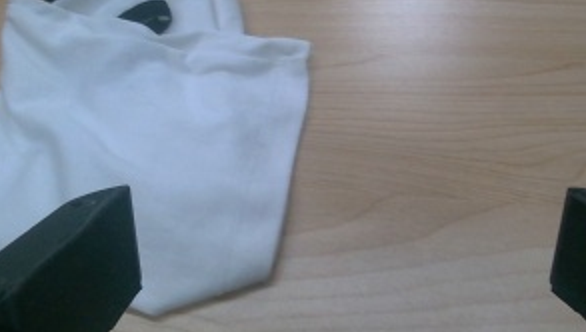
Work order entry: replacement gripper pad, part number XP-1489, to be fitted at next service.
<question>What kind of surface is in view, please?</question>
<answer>A light wood-grain surface.</answer>
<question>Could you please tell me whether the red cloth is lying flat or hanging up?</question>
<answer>Lying down, but it's white, not red.</answer>
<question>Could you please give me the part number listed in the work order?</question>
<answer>XP-1489</answer>
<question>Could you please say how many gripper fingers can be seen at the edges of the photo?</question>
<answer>Two.</answer>
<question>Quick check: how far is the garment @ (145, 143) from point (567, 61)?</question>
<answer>23 cm.</answer>
